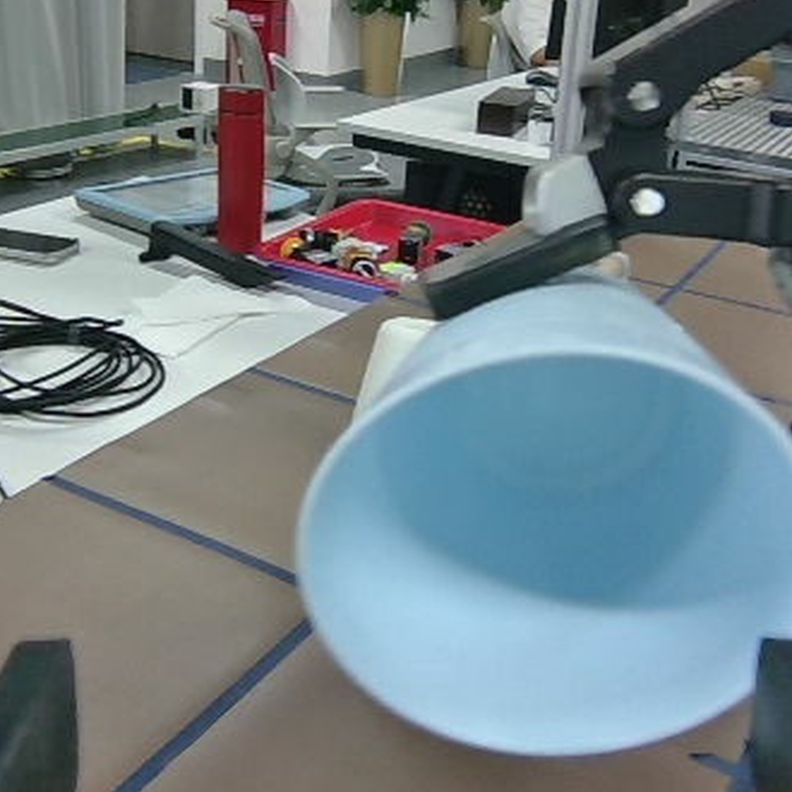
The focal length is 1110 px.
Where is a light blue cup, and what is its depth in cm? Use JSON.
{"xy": [560, 534], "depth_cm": 23.1}
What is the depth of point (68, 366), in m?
1.121
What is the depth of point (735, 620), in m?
0.187
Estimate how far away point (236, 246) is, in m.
1.481
